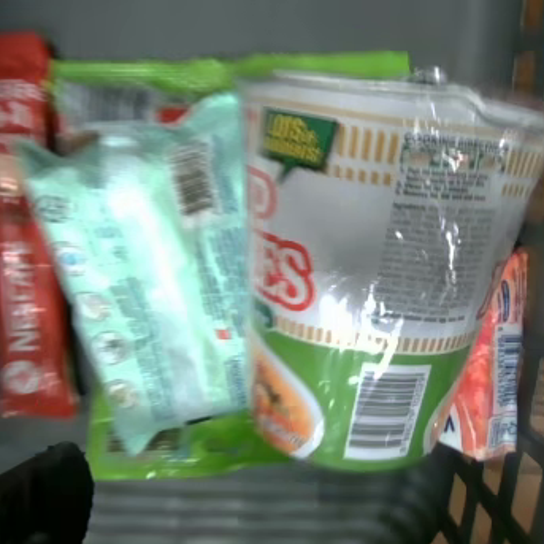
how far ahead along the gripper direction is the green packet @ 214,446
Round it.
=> 9 cm
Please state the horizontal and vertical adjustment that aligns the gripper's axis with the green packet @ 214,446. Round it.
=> Left by 5 cm, down by 8 cm
